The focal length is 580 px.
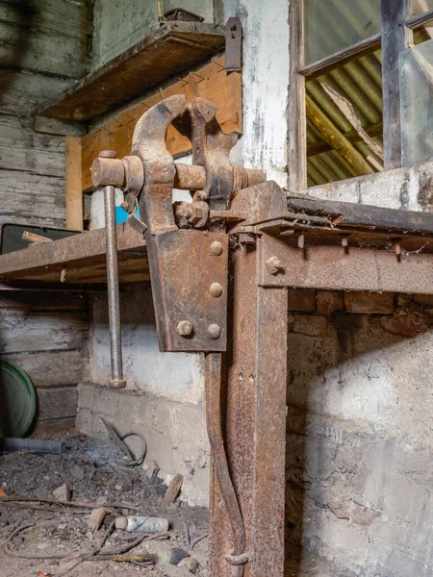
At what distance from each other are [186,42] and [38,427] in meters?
3.02

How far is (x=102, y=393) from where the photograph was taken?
14.3 ft

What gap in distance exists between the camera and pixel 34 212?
4.43 meters

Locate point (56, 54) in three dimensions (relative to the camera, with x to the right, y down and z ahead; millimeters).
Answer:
(-1258, -1840, 4527)

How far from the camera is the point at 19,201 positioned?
4.36 m

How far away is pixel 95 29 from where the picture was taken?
462cm

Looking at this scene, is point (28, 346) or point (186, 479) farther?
point (28, 346)

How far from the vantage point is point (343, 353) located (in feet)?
8.57

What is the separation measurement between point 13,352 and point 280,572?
3319 millimetres

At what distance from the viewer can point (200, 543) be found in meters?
2.77

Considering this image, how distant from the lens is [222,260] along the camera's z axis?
150 centimetres

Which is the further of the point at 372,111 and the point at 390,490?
the point at 372,111

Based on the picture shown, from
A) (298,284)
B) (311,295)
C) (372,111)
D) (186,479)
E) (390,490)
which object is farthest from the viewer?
(372,111)

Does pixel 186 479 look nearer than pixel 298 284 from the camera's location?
No

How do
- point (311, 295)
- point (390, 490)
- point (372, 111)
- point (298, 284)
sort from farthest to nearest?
point (372, 111) → point (311, 295) → point (390, 490) → point (298, 284)

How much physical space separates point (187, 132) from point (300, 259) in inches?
18.4

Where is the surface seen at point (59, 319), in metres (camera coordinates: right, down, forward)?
(-1.26, 0.25, 4.61)

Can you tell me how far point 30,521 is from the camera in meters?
2.94

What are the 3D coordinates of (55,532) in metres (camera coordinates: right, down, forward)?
(-0.79, 1.20, 2.83)

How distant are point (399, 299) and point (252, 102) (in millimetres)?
1304

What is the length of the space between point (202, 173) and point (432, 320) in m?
1.25

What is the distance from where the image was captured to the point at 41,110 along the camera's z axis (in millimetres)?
4398

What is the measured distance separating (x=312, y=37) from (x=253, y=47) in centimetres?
33
